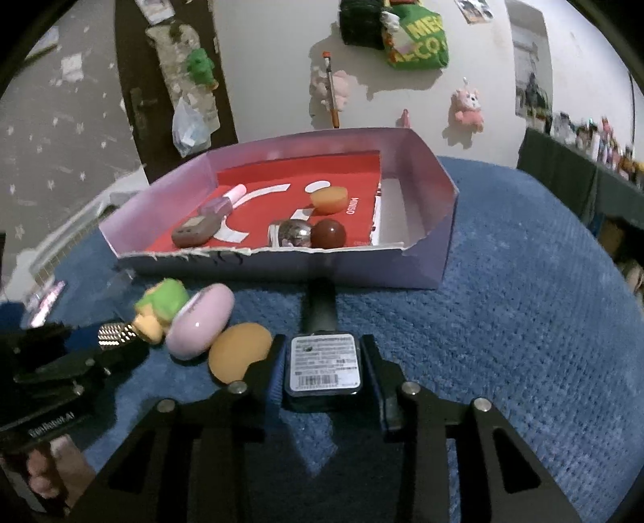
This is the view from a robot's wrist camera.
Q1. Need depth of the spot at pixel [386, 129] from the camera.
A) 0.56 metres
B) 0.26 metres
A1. B

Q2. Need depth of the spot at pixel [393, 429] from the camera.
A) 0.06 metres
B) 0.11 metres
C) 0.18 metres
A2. A

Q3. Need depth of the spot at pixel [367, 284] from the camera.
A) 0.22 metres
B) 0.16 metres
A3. B

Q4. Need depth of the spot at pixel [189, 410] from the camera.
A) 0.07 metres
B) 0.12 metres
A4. A

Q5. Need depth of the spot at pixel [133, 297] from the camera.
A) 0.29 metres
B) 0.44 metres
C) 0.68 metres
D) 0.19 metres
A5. D

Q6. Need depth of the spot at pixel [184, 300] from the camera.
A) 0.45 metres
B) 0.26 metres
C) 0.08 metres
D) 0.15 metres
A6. D

